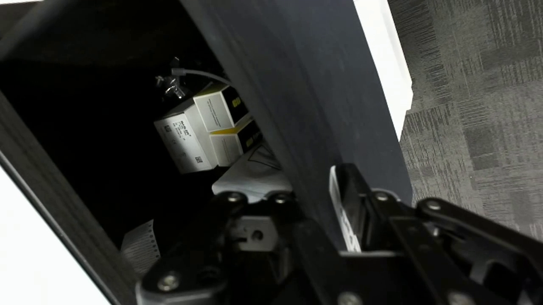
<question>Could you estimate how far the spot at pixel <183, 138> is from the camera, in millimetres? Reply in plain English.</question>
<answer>The z-distance from the camera to the spot at pixel <183, 138> is 416 millimetres.</answer>
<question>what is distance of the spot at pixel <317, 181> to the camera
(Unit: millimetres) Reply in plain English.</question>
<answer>In this image, the depth of the spot at pixel <317, 181> is roughly 150 millimetres.</answer>
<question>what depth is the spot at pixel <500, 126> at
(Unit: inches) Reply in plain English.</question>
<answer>The distance between the lens and the spot at pixel <500, 126> is 48 inches.</answer>
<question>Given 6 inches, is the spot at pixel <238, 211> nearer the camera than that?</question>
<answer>Yes</answer>
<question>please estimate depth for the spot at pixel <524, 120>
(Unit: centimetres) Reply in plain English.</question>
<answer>From the viewpoint of this photo, the spot at pixel <524, 120> is 117 centimetres away.</answer>
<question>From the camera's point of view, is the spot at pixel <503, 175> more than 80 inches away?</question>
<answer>No</answer>
